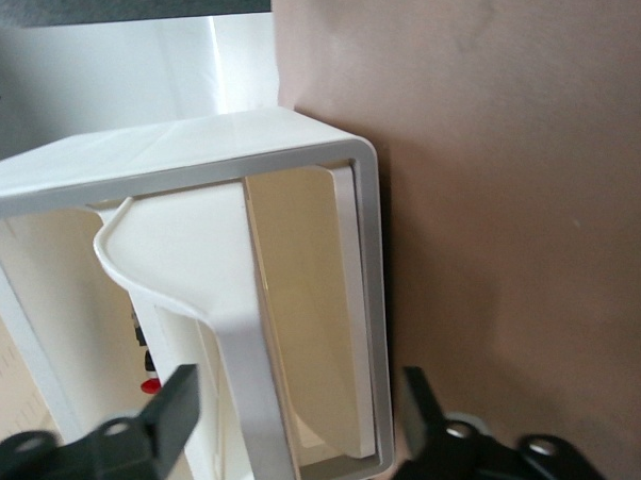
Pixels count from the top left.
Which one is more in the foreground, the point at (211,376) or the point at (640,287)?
The point at (640,287).
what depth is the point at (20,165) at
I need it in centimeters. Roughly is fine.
About 30 cm.
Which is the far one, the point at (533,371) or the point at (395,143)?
The point at (395,143).
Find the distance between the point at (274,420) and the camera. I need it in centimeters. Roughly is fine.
About 13 cm.
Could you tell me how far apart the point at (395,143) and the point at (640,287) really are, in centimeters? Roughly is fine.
About 16 cm.
